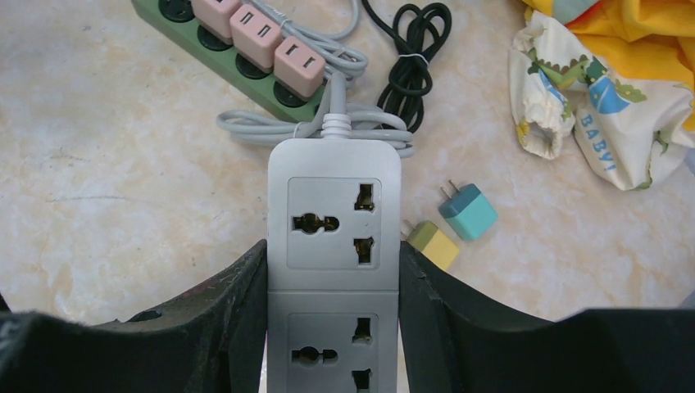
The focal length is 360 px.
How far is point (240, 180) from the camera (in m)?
0.344
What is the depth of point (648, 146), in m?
0.356
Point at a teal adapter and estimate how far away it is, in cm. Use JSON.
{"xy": [466, 210], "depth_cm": 35.3}
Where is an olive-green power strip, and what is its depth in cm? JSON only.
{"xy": [172, 28], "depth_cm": 33.1}
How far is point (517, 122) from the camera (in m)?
0.401
